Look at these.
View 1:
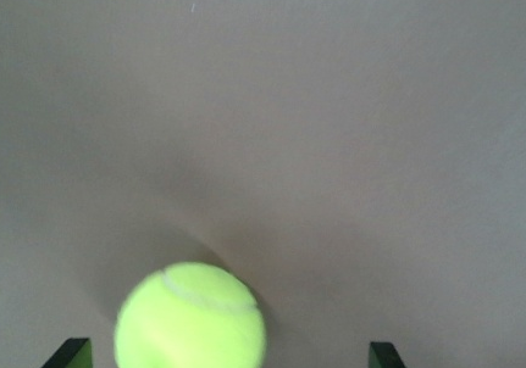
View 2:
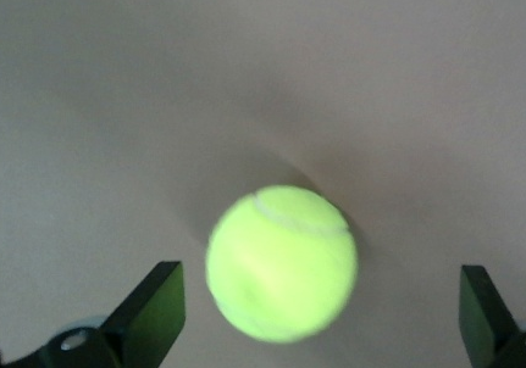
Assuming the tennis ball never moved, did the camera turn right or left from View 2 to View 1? Right.
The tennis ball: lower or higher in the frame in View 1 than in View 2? Lower.
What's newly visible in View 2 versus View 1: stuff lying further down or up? Down.
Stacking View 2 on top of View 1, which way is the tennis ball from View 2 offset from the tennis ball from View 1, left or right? Right.
